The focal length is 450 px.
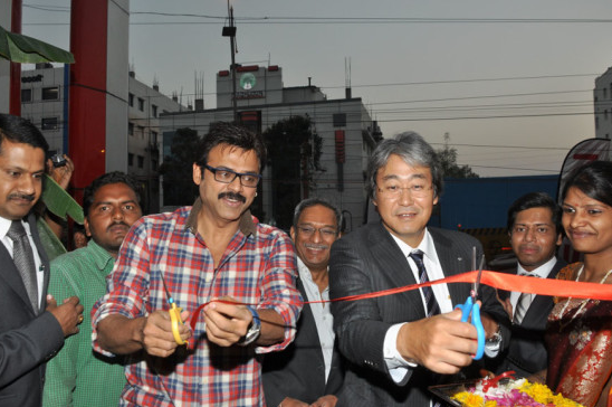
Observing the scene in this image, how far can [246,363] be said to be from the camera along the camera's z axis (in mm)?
2284

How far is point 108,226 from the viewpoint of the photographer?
3.29 metres

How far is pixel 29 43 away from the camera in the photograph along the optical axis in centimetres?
325

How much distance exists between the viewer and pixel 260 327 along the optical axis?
1.99 meters

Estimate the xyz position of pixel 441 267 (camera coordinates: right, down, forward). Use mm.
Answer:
(716, 339, 2391)

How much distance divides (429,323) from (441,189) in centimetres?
116

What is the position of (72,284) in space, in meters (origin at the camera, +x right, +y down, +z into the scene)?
(-1.44, 0.50, 2.77)

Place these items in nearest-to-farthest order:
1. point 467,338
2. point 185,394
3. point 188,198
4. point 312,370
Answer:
point 467,338
point 185,394
point 312,370
point 188,198

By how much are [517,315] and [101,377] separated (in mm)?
2880

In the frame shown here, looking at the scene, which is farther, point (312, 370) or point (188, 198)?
point (188, 198)

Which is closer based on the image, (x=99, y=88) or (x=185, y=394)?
(x=185, y=394)

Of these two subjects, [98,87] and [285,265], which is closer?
[285,265]

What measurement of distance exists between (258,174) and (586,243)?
1.85 meters

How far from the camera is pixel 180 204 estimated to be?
45.1 metres

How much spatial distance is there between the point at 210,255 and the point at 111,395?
46.1 inches

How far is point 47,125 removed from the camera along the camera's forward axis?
51.5 metres

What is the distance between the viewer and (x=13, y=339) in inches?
82.4

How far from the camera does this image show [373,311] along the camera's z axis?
2.09 m

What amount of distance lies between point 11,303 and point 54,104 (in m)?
57.8

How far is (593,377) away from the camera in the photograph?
2.28 m

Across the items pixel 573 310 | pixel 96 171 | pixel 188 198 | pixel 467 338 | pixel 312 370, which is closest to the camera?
pixel 467 338

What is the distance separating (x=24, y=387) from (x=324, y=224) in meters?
2.34

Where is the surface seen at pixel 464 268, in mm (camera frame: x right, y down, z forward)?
(835, 345, 2394)
